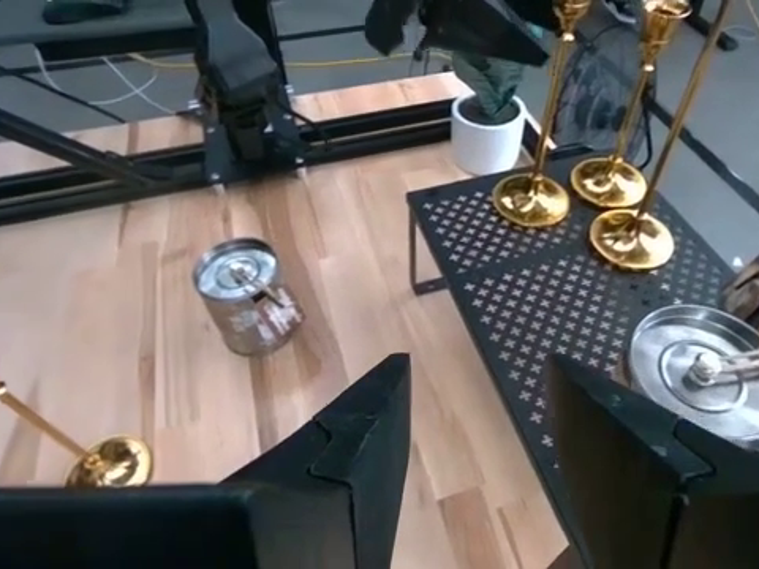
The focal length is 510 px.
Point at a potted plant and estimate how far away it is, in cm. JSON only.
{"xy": [486, 128], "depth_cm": 64.4}
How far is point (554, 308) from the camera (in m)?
0.381
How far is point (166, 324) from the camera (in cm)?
53.1
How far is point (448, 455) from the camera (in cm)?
44.7
